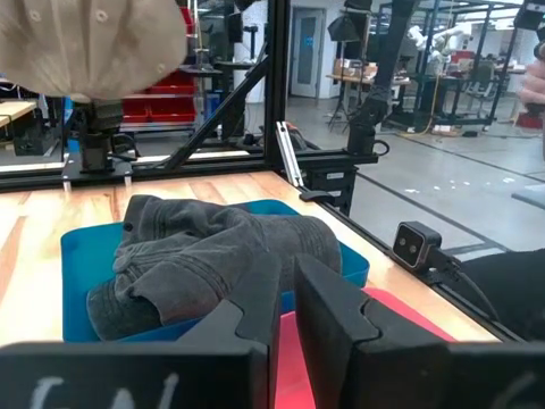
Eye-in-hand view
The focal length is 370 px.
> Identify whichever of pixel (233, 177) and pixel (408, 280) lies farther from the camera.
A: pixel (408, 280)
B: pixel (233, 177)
B
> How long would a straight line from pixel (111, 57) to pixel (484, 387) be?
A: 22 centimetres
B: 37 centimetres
B
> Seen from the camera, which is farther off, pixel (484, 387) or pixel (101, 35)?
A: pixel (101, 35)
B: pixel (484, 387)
A
